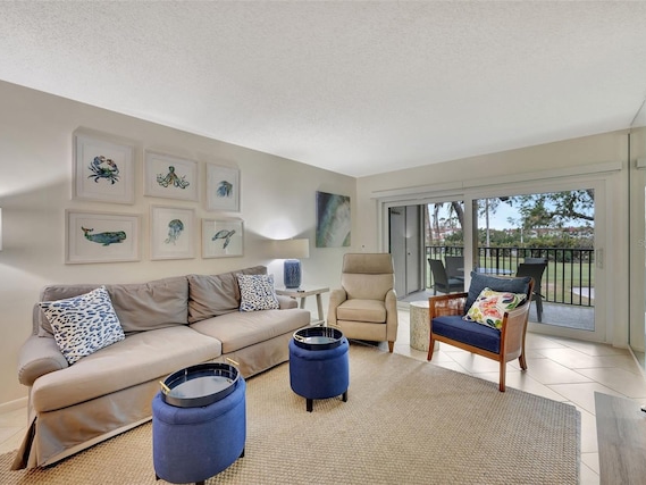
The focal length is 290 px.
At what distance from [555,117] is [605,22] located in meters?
1.42

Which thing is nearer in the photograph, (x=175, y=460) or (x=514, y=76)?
(x=175, y=460)

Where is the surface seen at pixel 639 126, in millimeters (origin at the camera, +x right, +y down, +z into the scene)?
(2930, -1074, 2759)

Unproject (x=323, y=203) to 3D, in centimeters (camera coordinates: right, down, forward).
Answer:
(-1, -62, 463)

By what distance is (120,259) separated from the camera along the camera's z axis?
256cm

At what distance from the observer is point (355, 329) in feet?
10.5

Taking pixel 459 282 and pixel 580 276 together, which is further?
pixel 459 282

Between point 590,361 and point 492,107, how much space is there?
2611 mm

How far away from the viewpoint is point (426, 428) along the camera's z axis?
1.87m

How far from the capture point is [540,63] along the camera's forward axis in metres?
1.98

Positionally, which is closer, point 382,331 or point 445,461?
point 445,461

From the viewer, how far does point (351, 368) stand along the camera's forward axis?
2729 mm

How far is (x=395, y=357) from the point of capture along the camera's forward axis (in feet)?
9.81

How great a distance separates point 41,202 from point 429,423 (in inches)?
128

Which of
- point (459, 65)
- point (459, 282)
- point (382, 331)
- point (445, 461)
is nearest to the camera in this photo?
point (445, 461)

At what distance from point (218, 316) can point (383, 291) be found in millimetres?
1928

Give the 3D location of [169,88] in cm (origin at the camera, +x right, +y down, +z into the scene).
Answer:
(-119, -119, 219)

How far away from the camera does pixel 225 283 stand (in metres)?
3.03

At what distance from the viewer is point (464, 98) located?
2.45 m

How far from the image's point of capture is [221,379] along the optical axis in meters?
1.64

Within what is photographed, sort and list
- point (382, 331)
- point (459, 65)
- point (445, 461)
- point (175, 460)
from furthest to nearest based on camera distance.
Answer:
point (382, 331)
point (459, 65)
point (445, 461)
point (175, 460)

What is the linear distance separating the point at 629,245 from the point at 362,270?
280 centimetres

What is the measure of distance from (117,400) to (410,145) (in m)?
3.74
